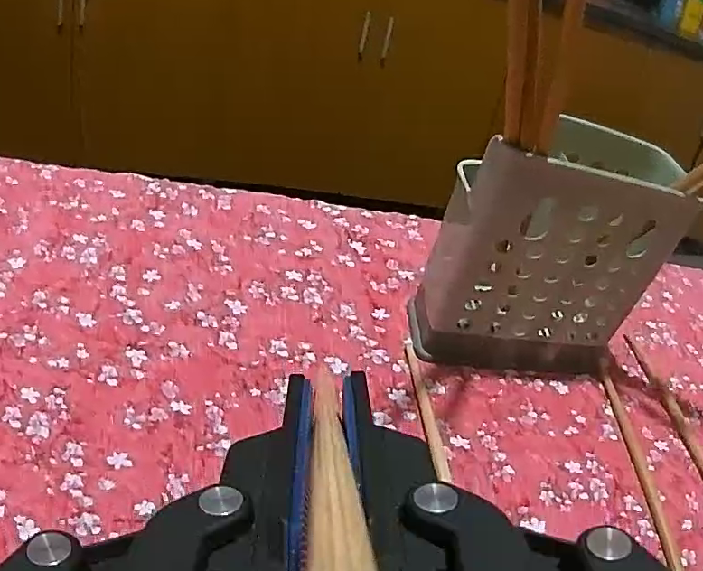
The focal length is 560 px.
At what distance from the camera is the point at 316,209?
1.412 feet

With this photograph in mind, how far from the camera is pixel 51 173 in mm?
387

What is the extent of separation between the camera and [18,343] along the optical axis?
265 millimetres

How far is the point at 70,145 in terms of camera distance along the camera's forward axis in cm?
136.6

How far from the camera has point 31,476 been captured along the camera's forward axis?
21.2cm

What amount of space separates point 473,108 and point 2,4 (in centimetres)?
129.4

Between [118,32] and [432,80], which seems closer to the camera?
[118,32]

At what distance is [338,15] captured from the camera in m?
1.246

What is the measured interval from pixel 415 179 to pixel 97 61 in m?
0.936

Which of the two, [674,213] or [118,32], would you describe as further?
[118,32]

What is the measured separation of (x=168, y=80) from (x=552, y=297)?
125.9cm

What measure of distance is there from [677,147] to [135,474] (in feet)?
6.192

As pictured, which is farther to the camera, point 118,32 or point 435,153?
point 435,153

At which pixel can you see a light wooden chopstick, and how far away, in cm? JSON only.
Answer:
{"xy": [338, 530], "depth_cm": 7.8}

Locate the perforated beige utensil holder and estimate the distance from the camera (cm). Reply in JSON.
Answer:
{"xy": [556, 277], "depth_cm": 29.8}

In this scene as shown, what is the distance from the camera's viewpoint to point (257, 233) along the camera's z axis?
0.391 m

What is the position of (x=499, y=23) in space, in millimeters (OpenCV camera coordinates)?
(390, -670, 1297)

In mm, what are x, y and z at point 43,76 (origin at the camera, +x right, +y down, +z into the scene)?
(-802, -538, 1222)

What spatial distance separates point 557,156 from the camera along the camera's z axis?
0.305 metres
